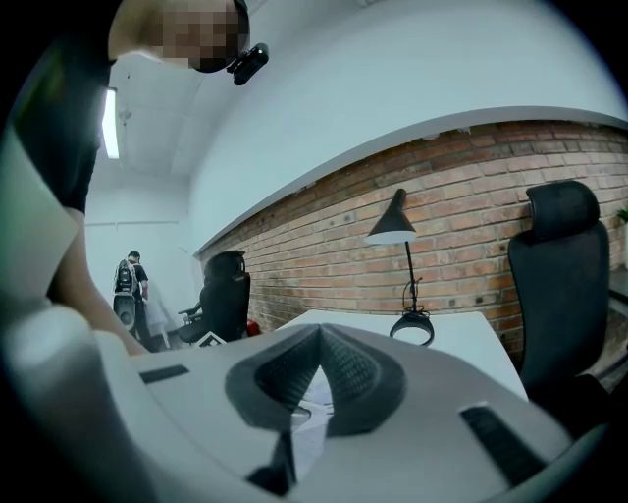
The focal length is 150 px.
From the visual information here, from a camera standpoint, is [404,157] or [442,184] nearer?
[442,184]

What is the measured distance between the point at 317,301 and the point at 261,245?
611mm

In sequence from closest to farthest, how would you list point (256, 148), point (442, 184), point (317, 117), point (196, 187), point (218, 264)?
point (442, 184) < point (317, 117) < point (218, 264) < point (256, 148) < point (196, 187)

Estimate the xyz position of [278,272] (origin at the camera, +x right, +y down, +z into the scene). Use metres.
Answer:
(-0.273, 0.152, 1.001)

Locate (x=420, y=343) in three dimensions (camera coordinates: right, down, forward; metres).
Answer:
(0.307, 0.277, 0.348)

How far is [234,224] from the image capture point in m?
1.18

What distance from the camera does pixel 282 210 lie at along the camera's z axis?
931 millimetres

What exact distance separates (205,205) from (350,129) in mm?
1948

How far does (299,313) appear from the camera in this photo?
907 millimetres

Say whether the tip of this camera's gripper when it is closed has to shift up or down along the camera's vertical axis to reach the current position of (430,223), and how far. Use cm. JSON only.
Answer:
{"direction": "up", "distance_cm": 15.6}

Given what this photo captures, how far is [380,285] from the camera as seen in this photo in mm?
608

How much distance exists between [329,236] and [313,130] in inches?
20.44

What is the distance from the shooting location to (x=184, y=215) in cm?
252.1

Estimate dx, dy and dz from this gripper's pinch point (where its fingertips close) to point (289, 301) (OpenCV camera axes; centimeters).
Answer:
(-17.8, 28.4, 84.5)

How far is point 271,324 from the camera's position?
3.678 ft

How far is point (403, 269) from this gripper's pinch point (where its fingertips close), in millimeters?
566

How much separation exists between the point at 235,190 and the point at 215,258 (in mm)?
628

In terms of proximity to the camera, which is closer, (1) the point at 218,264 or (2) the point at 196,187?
(1) the point at 218,264

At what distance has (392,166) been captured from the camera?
0.53 meters

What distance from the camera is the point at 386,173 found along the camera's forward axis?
0.55 meters

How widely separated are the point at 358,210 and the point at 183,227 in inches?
139.32

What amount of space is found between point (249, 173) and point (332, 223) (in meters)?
0.70

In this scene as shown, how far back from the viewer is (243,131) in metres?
0.97

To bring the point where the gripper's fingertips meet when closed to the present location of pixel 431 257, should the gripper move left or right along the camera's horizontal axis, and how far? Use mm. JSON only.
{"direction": "right", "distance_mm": 439}

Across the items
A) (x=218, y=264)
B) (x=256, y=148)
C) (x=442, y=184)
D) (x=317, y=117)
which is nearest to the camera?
(x=442, y=184)

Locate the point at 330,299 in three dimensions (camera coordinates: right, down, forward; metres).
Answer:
(0.067, 0.258, 0.765)

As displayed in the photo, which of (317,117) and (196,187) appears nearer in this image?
(317,117)
